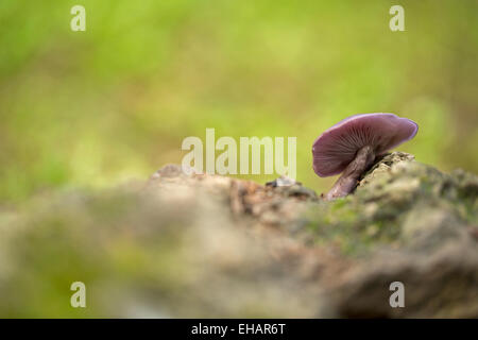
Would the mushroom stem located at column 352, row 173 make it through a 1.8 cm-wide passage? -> Yes.
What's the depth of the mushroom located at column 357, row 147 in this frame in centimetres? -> 29 cm.
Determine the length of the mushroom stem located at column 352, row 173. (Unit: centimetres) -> 3 cm.
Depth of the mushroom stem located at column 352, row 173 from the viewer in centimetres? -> 29 cm.
